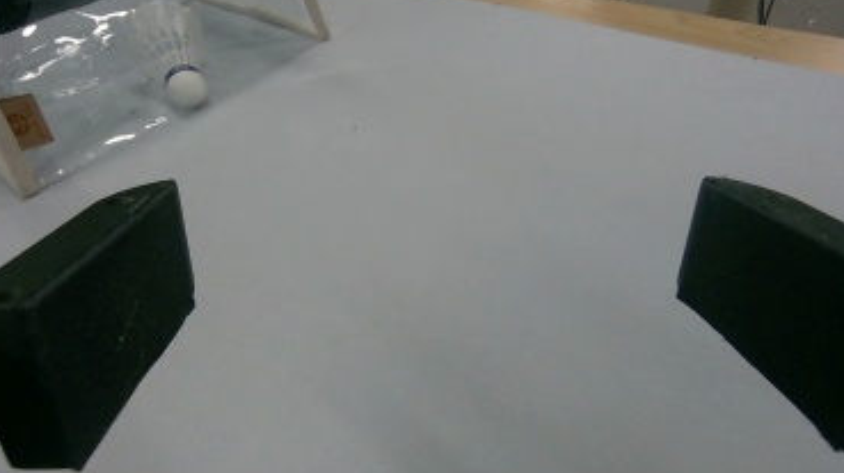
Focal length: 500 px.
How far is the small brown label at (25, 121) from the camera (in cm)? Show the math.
Real size: about 2.9 cm
Edges: (14, 98), (37, 145)
Size in the image = sqrt((37 - 14)^2 + (145 - 98)^2) = 52 px
Depth = focal length * real size / size in the image = 500 * 2.9 / 52 = 27.9 cm
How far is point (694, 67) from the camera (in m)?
0.334
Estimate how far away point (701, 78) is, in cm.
32.4
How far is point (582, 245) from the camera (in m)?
0.234
